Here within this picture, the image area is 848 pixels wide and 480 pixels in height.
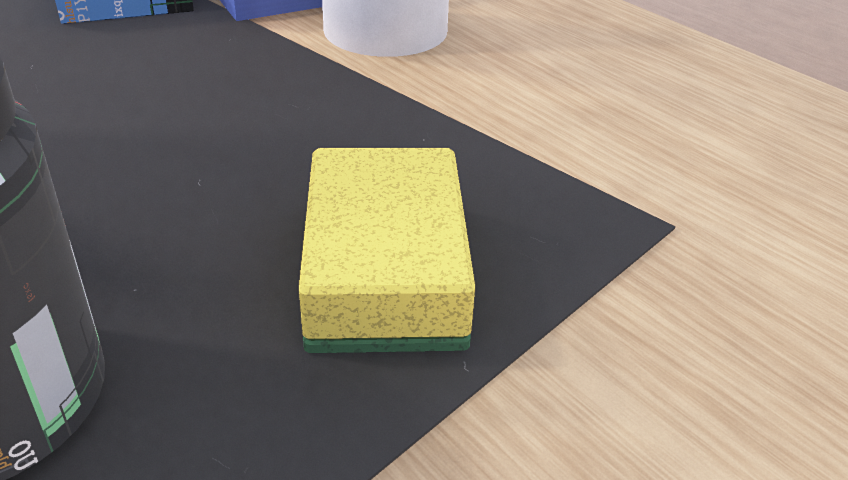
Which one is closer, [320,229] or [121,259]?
[320,229]

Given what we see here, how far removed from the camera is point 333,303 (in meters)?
0.27

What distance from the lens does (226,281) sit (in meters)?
0.32

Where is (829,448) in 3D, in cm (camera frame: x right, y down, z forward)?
(12.9, 6.6, 26.3)

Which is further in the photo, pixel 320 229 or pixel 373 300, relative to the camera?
pixel 320 229

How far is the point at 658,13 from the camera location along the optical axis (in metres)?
2.66

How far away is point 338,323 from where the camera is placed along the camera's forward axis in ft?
0.91

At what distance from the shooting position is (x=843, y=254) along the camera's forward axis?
343 millimetres

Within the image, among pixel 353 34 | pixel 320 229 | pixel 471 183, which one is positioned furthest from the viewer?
pixel 353 34

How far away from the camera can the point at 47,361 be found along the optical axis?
231 mm

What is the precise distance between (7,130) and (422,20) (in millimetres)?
303

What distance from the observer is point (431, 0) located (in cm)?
47.0

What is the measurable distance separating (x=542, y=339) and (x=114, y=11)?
0.35m

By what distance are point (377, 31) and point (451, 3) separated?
0.10m

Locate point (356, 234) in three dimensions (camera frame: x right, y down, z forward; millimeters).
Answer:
(-24, -2, 293)

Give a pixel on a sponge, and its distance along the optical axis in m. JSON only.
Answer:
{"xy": [385, 253], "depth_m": 0.285}

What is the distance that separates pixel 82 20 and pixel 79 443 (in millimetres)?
329

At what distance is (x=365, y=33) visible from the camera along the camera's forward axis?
472mm
